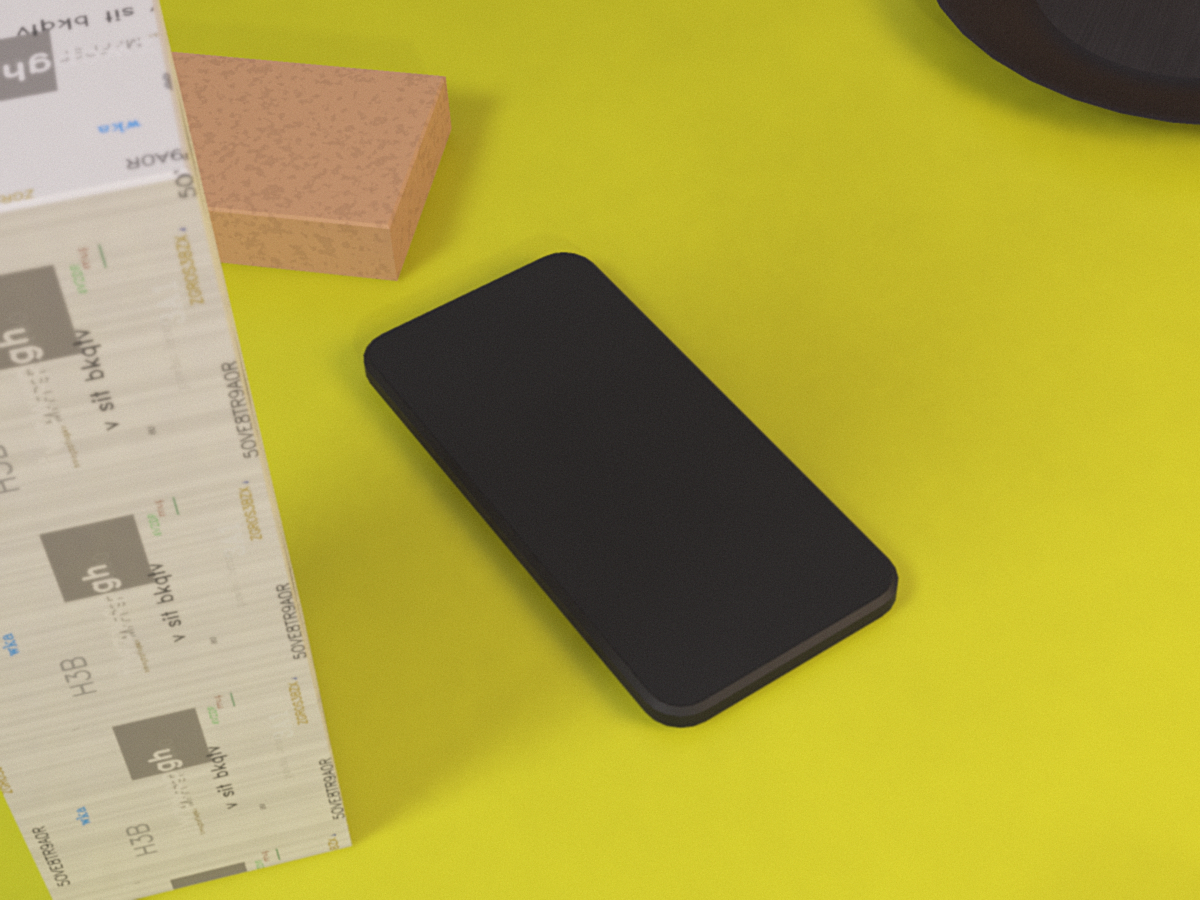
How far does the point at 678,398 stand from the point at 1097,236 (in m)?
0.142

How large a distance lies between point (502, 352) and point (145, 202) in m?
0.245

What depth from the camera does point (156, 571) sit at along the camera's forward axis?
372 millimetres

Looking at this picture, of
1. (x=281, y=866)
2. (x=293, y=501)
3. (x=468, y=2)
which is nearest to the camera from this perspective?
(x=281, y=866)

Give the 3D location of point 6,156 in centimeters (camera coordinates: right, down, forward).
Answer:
(-9.2, -4.6, 31.1)

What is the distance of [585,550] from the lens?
0.503m

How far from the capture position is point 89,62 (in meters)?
0.326

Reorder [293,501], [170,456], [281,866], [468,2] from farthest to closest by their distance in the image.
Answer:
[468,2], [293,501], [281,866], [170,456]

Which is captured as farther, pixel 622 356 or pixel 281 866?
pixel 622 356

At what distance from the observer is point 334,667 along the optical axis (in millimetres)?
491

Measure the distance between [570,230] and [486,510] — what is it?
0.115 m

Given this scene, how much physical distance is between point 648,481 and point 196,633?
0.526 feet

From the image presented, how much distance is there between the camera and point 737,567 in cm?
49.8

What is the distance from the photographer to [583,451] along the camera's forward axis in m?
0.525

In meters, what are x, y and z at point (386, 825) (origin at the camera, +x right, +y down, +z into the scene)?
(-0.049, 0.086, 0.461)

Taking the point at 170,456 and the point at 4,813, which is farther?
the point at 4,813

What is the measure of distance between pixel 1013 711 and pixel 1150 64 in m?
0.252

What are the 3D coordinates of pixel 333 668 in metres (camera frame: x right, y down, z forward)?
(-0.065, 0.054, 0.491)

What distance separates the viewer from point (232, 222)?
0.575 metres

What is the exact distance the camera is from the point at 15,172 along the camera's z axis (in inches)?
12.14

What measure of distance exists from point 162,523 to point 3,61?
0.284 feet

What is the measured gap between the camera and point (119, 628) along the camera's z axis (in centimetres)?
38.1

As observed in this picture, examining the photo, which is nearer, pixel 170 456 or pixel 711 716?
pixel 170 456
